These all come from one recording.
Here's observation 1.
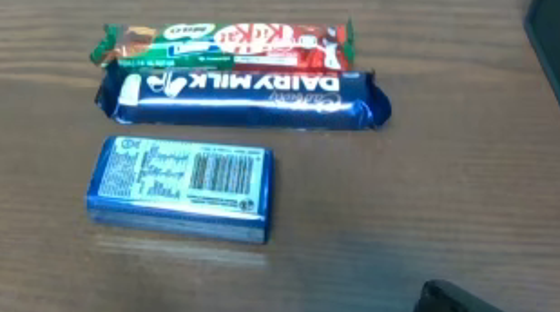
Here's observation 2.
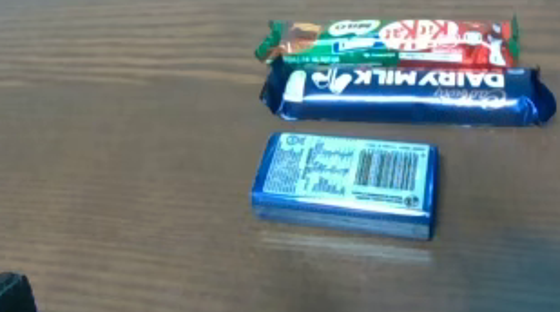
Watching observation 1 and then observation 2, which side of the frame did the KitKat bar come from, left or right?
left
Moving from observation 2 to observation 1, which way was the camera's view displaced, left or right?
right
